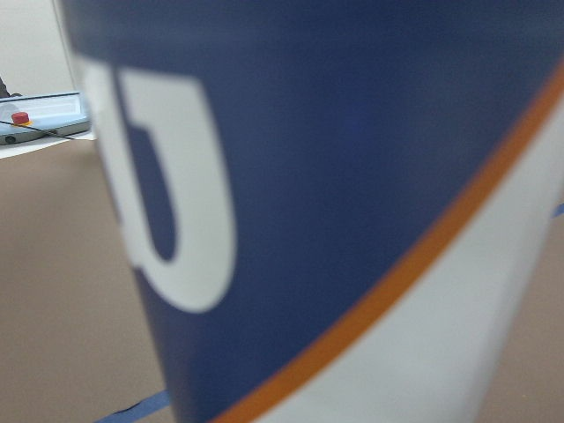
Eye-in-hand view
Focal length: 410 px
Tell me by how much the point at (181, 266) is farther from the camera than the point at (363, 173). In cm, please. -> 3
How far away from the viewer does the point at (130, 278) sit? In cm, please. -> 30
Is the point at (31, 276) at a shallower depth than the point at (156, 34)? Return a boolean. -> false
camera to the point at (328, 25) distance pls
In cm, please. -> 8
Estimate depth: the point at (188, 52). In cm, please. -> 10
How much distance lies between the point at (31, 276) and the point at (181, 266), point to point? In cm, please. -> 24
